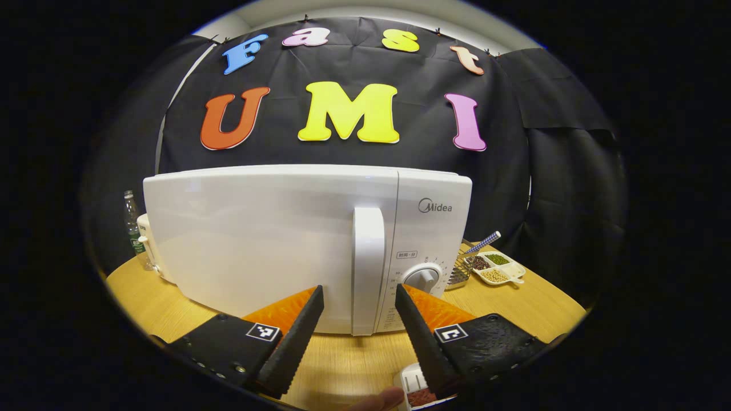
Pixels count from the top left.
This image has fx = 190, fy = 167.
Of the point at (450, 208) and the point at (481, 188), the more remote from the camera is the point at (481, 188).
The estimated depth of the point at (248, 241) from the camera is 13.4 cm.
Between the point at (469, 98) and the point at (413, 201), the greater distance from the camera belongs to the point at (469, 98).
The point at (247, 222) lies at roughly 12.9 cm from the camera.
